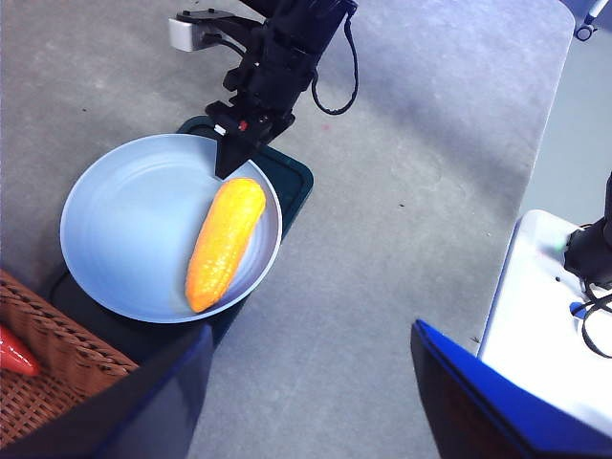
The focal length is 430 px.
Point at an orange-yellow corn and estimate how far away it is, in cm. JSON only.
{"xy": [224, 244], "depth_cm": 41.6}
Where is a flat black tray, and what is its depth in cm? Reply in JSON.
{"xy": [287, 178], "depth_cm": 49.2}
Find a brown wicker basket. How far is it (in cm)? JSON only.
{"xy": [47, 383], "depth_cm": 35.6}
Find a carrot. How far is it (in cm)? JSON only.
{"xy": [14, 353], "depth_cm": 34.2}
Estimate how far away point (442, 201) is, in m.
0.515
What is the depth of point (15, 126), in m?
0.474
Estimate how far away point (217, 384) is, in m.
0.386
